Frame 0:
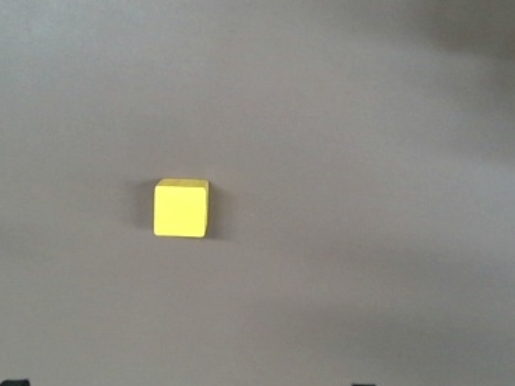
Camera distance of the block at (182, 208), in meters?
Approx. 0.520 meters
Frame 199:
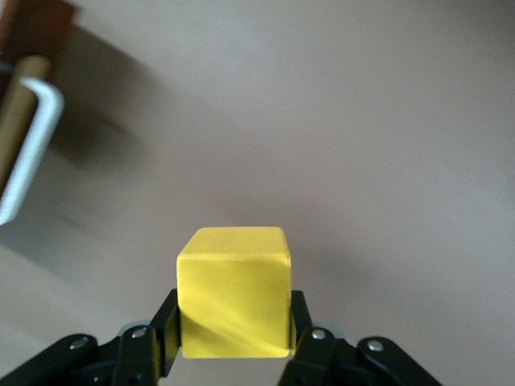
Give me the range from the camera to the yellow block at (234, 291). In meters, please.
Approx. 0.137 meters
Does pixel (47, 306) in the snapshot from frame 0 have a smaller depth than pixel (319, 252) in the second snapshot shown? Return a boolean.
False
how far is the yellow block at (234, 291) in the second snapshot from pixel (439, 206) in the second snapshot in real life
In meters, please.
Approx. 0.393 meters
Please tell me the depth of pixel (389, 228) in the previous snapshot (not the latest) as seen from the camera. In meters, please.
Approx. 0.580 meters
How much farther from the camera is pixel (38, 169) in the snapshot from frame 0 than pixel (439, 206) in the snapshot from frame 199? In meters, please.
0.128 meters
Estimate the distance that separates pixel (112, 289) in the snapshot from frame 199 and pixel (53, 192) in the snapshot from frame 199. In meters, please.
Approx. 0.176 meters
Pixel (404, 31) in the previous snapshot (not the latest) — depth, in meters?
Approx. 0.544 meters
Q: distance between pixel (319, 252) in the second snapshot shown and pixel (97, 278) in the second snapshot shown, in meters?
Approx. 0.353 meters
